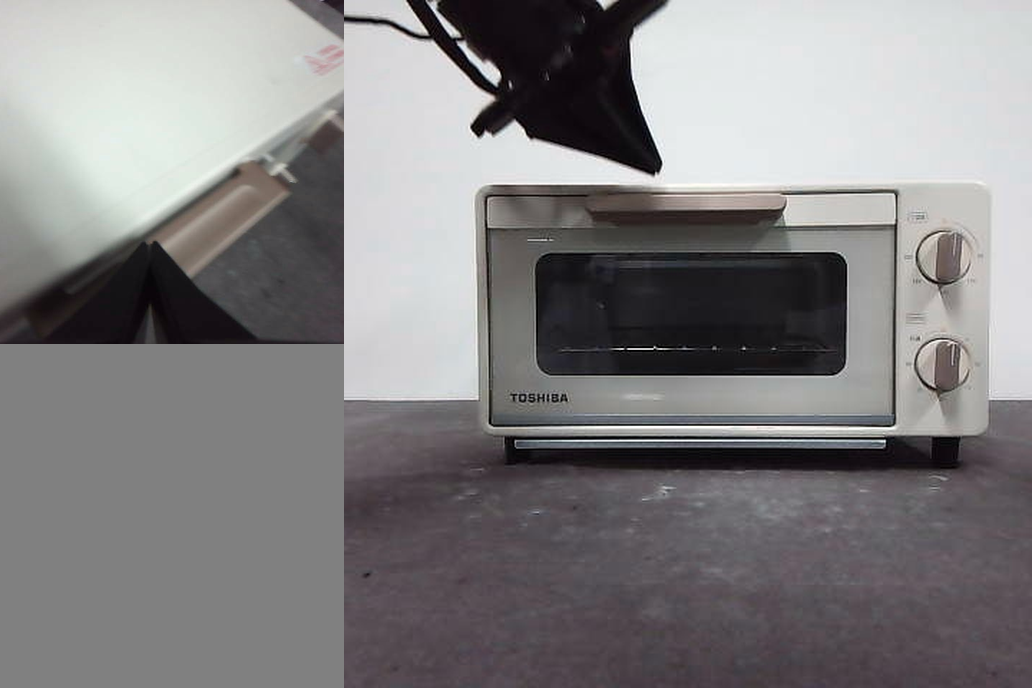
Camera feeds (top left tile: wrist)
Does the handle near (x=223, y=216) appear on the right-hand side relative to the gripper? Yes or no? Yes
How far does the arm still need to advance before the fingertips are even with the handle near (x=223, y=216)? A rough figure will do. The handle near (x=223, y=216) is 4 cm ahead.
